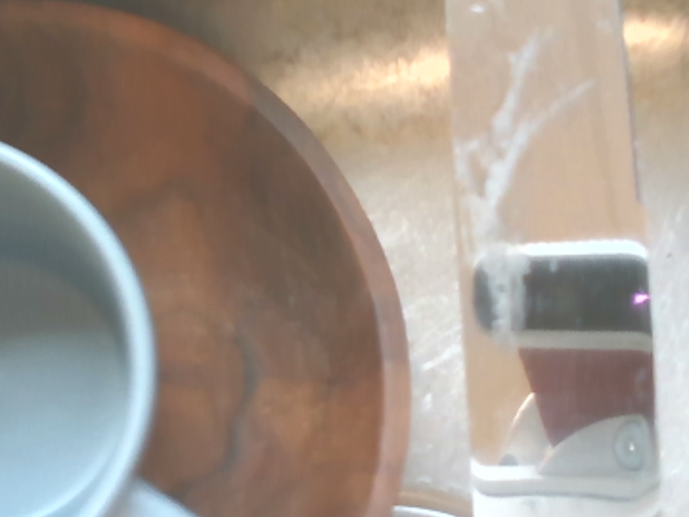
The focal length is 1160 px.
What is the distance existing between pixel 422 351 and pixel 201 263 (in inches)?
2.49

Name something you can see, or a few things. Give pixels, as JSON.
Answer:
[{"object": "knife", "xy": [540, 175]}]

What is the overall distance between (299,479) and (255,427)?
1.8cm

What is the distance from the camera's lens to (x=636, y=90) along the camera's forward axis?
0.327 m

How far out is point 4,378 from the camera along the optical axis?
292 mm

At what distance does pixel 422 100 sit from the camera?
324 millimetres

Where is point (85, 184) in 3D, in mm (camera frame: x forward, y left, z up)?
(301, 68, 19)

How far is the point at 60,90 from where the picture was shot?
0.285 m

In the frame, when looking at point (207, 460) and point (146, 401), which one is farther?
point (207, 460)

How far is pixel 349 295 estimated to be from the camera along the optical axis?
0.270 m

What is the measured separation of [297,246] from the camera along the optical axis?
284 mm

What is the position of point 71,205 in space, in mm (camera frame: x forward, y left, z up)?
(220, 52, 10)

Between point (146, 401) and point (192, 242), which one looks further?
point (192, 242)

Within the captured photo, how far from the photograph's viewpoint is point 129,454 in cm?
21.0

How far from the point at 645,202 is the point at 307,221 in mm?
101

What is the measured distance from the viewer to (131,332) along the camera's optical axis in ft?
0.711

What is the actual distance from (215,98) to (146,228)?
47mm
